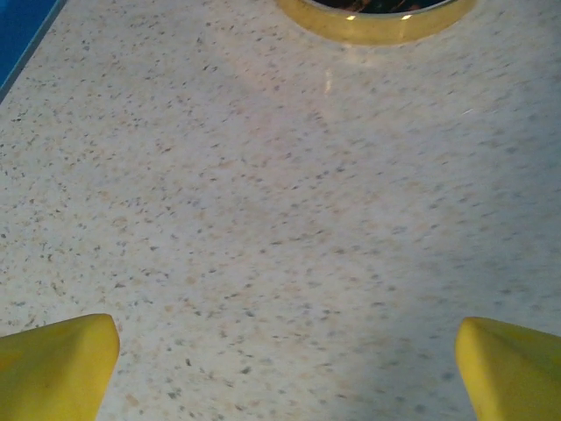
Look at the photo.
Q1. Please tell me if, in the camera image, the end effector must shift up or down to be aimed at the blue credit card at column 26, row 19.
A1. up

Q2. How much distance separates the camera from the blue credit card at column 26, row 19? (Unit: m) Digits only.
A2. 0.251

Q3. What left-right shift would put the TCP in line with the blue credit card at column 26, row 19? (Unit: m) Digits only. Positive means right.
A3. -0.194

